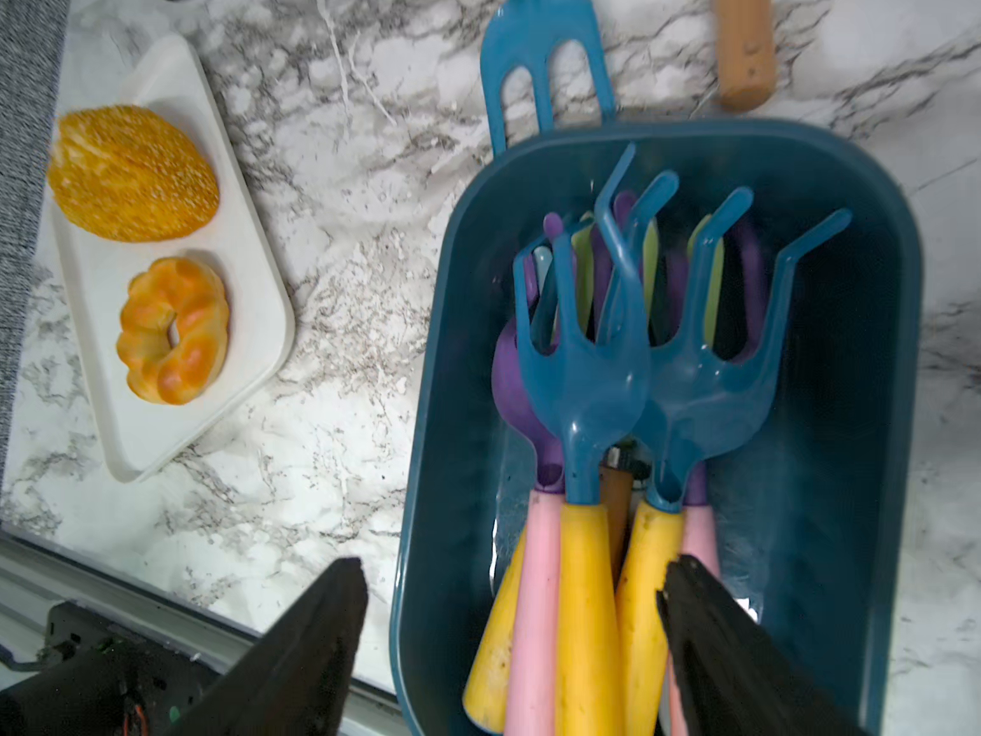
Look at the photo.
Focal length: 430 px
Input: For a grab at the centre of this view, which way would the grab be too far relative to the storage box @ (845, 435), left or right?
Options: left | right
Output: left
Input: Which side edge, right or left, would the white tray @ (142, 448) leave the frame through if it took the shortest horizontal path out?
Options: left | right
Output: left
